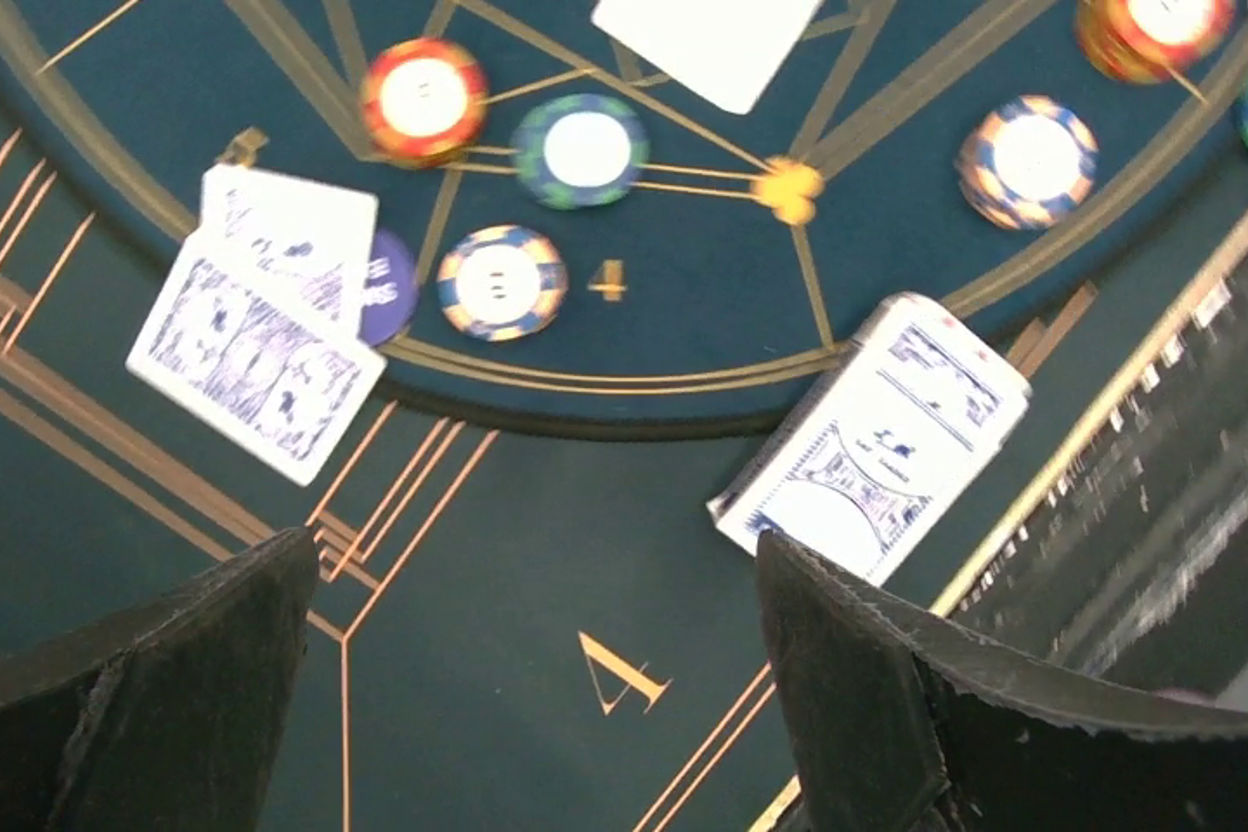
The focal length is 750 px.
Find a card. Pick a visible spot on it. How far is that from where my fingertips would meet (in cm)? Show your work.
Where the fingertips would meet: pixel (534, 545), depth ≈ 14.8 cm
Card: pixel (240, 351), depth ≈ 29.1 cm
Forward = object depth − fingertip depth = 29.1 − 14.8 = 14.3 cm
Right of the fingertips ≈ -12.4 cm
Down from the fingertips ≈ -5.2 cm
Straight-line distance = √(forward² + right² + down²) = √(14.3² + (-12.4)² + (-5.2)²) = 19.6 cm
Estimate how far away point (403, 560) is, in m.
0.306
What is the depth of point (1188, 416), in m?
0.297
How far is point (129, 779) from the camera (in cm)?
8.3
